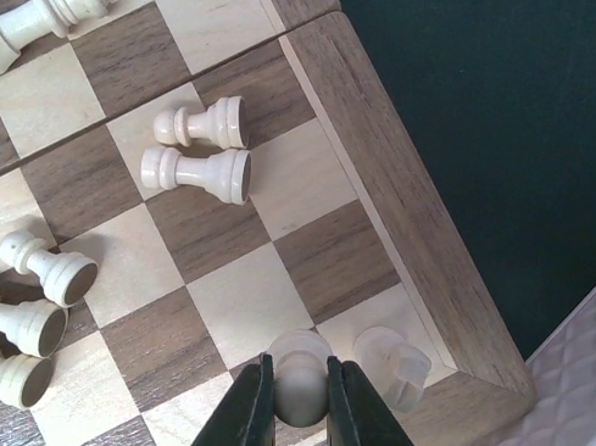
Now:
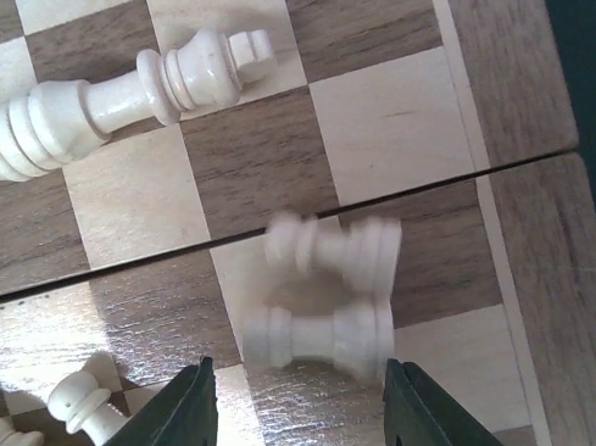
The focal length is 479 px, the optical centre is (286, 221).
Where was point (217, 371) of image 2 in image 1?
[127, 212]
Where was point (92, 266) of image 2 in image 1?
[20, 155]
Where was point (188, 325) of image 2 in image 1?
[98, 182]
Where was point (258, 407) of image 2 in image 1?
[162, 232]
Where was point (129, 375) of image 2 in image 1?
[61, 231]
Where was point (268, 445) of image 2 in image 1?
[175, 260]
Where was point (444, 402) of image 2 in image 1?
on the gripper
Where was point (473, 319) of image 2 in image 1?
[299, 132]
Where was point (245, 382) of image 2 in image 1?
[149, 215]
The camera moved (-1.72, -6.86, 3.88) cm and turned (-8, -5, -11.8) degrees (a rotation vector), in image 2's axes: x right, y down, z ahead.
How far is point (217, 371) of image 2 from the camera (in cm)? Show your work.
Same point in image 1: (127, 212)
Lens distortion: small
Without the rotation = (127, 212) rotated by (8, 5, 11.8) degrees = (182, 118)
Shift in y = 118 − 371 = -253 px
Pixels from centre = 118 − 221 = -103 px
Depth = (focal length × move down − pixels from centre × move ahead) / shift = (479 × (-6.86) − (-103) × 3.88) / (-253) = (-3285.94 − (-399.64)) / (-253) = -2886.3 / (-253) = 11.4 cm
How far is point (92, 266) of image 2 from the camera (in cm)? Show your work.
Same point in image 1: (20, 155)
Lens distortion: small
Without the rotation = (20, 155) rotated by (8, 5, 11.8) degrees = (89, 41)
Shift in y = 41 − 266 = -225 px
Pixels from centre = 41 − 221 = -180 px
Depth = (focal length × move down − pixels from centre × move ahead) / shift = (479 × (-6.86) − (-180) × 3.88) / (-225) = (-3285.94 − (-698.4)) / (-225) = -2587.54 / (-225) = 11.5 cm
